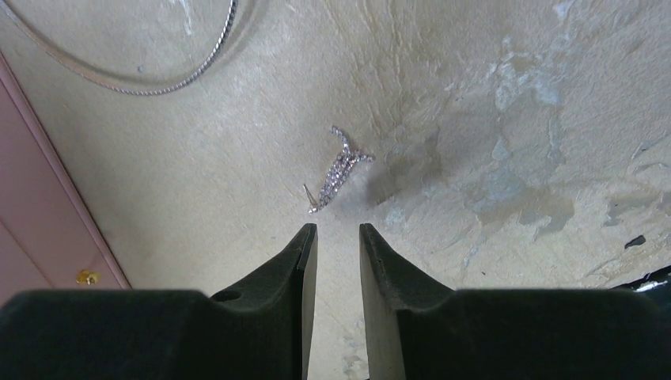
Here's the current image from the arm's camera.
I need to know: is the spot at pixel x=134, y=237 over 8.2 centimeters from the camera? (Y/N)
Y.
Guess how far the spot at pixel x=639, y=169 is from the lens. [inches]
Around 5.2 inches.
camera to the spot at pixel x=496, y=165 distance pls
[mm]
Around 139 millimeters.
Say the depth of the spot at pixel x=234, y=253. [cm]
Around 19.0 centimeters.
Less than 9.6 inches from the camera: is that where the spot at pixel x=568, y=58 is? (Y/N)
Y.
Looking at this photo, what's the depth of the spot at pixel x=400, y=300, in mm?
Around 70 millimeters.
